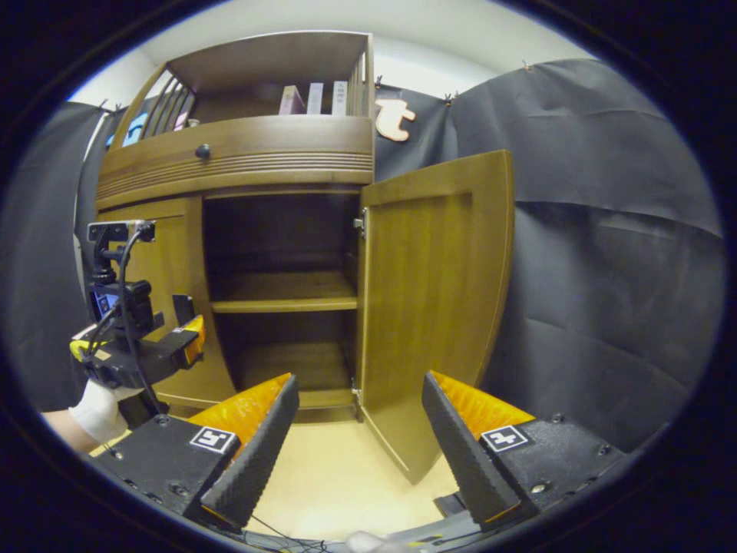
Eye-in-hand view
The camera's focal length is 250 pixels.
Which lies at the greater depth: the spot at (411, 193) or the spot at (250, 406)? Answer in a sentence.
The spot at (411, 193), it's more distant.
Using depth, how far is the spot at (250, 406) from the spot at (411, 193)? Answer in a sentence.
They're about 0.262 m apart.
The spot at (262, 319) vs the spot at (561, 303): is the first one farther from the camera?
yes
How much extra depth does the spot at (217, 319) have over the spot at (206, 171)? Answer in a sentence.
It's 0.081 m farther away.
